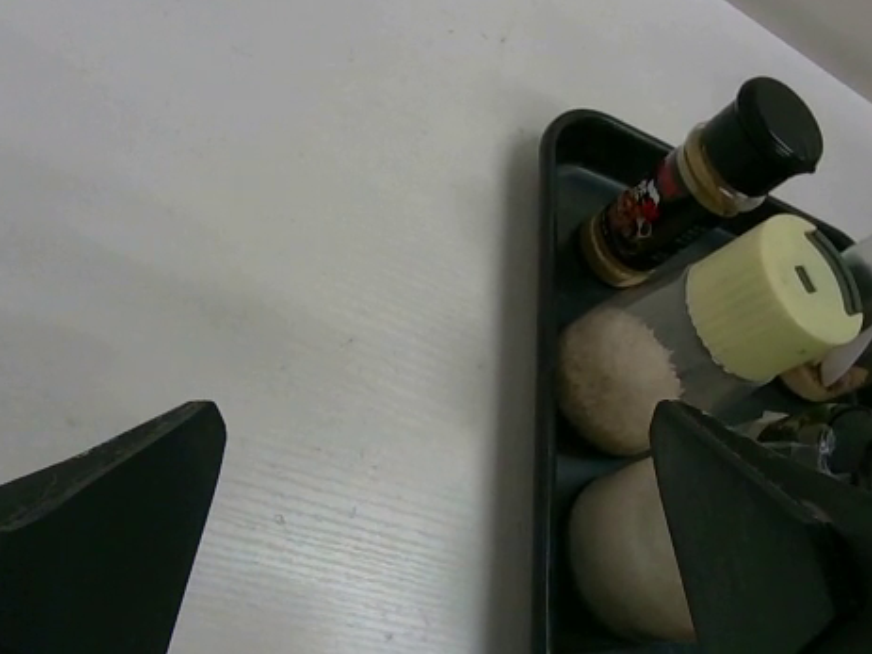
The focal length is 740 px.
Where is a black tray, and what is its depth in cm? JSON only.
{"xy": [594, 155], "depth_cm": 36.2}
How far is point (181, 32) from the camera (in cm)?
28.3
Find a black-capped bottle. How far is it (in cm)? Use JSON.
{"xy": [761, 142], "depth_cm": 26.2}
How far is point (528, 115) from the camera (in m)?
0.364
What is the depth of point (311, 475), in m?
0.240
